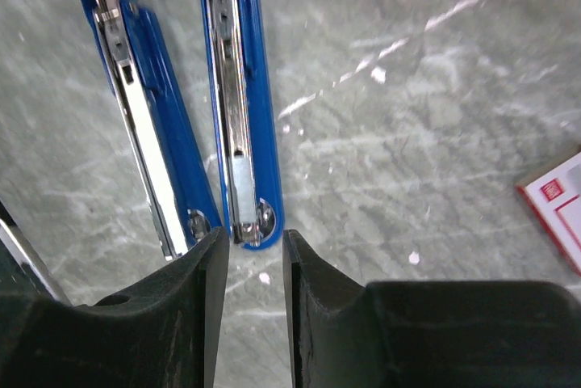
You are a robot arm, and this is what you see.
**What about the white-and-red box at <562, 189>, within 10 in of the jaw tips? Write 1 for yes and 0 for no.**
1

